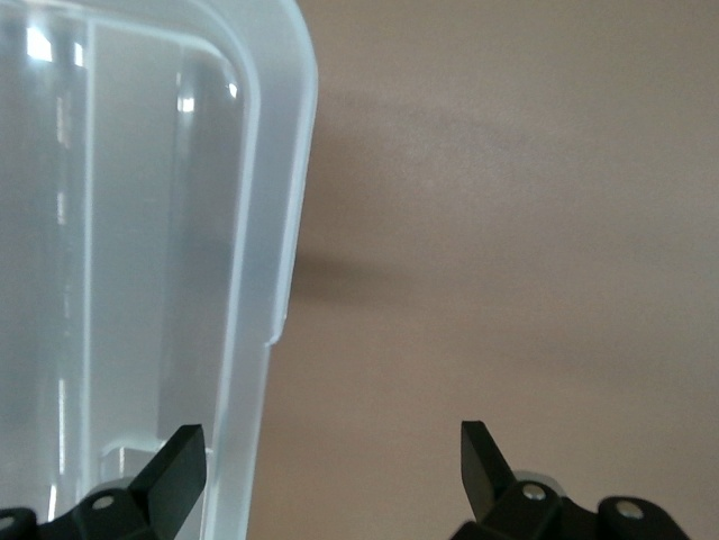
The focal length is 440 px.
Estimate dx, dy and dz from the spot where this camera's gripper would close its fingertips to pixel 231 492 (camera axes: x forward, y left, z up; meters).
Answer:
(0.017, 0.044, -0.032)

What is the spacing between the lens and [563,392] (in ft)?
1.14

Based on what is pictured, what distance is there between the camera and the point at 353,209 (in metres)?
0.30

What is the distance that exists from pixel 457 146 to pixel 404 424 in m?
0.22

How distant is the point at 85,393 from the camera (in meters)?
0.27

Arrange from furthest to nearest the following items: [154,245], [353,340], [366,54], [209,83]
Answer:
[353,340] > [366,54] > [154,245] > [209,83]

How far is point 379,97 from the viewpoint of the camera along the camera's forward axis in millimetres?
284

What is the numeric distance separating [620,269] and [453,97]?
0.18 m

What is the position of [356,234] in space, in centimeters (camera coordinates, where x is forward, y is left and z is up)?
(30.9, 0.4, 2.6)

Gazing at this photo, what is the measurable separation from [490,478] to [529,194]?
9.19 inches

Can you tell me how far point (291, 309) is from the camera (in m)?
0.32

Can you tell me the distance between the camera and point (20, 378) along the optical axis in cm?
25.5

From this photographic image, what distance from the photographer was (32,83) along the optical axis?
8.68 inches

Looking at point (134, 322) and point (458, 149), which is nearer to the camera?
point (134, 322)

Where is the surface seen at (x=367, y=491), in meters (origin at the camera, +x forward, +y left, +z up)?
(0.370, -0.005, -0.187)

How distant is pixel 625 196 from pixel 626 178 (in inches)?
0.49

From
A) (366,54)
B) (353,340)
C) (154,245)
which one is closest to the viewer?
(154,245)

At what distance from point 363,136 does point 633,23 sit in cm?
18.5

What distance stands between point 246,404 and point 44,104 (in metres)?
0.19

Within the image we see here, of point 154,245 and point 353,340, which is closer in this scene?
point 154,245

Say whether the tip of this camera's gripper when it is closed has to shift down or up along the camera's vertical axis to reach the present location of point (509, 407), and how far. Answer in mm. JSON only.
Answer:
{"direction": "down", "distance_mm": 50}

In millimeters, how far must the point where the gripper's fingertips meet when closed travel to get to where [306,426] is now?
203

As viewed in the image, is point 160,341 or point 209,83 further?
point 160,341

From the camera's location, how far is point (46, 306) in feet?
0.82

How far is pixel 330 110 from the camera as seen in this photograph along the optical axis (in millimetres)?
286

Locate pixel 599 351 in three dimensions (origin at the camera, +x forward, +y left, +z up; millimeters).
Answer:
(337, -185, -62)

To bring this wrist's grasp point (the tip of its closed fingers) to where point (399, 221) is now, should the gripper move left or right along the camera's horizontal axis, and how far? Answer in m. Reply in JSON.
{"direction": "right", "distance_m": 0.037}
